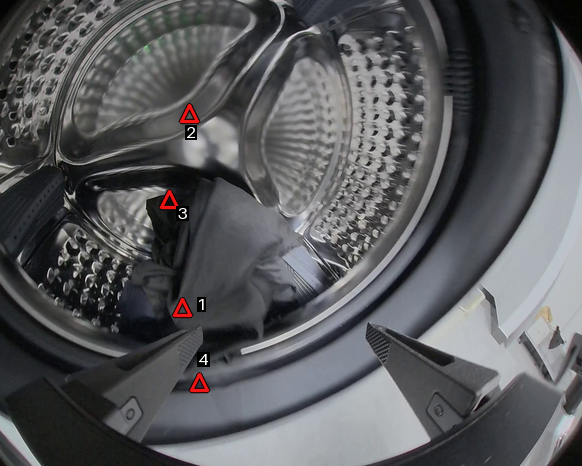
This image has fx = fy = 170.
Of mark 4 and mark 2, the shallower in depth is mark 4.
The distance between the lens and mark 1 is 12 centimeters.
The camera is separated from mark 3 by 16 centimeters.
